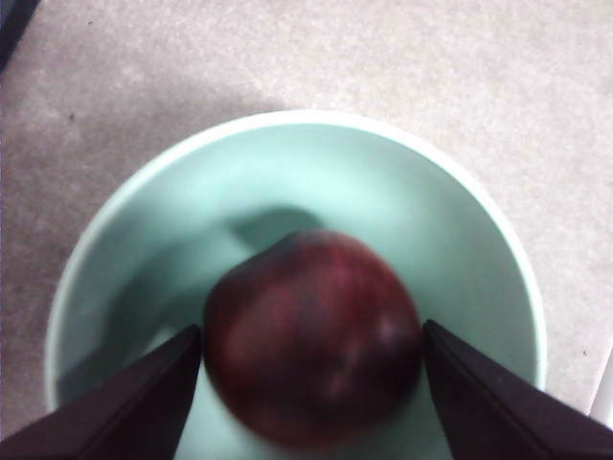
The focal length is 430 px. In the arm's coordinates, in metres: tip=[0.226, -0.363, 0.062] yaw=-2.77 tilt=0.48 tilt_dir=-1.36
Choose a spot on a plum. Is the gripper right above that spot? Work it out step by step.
Plum: at (312, 335)
Going straight down, the gripper lands at: (317, 335)
Error right in the image ~ -0.003 m
Error up in the image ~ 0.003 m
Image right, in the arm's axes = (cos(yaw), sin(yaw)) = (cos(-2.77), sin(-2.77)) = (-0.932, -0.363)
Image up, in the arm's axes = (-sin(yaw), cos(yaw)) = (0.363, -0.932)
Move = error right * image right + error up * image up = -0.003 * (-0.932, -0.363) + 0.003 * (0.363, -0.932) = (0.004, -0.002) m
Target = tip + move = (0.226, -0.363) + (0.004, -0.002) = (0.230, -0.365) m
Length of the move = sqrt(0.004**2 + (-0.002)**2) = 0.004 m
Lined up (within 0.02 m)? 0.004 < 0.02, so yes
